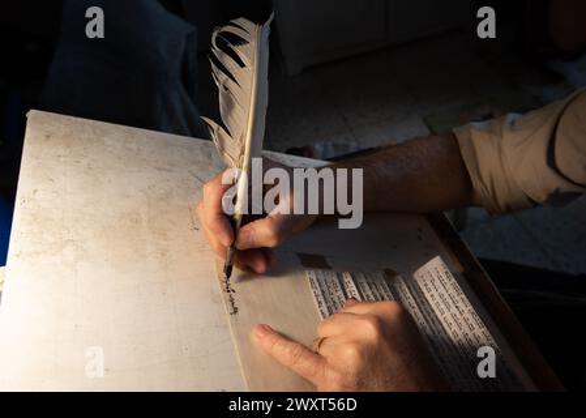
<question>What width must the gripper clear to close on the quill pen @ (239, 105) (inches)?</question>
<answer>2.6</answer>
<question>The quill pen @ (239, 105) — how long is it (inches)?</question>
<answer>9.8</answer>
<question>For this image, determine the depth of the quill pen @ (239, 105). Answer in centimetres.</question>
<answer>79.6</answer>
